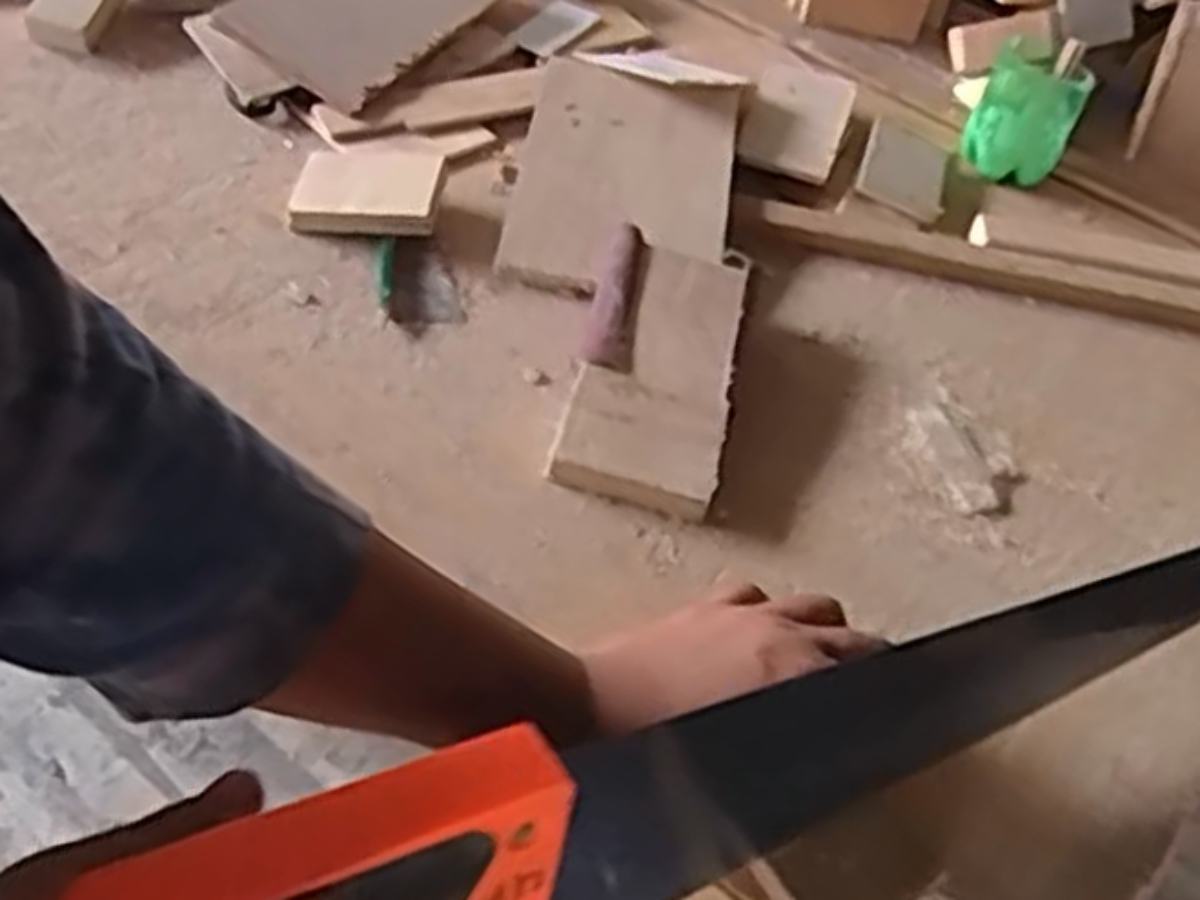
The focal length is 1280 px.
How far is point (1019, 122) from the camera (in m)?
0.75
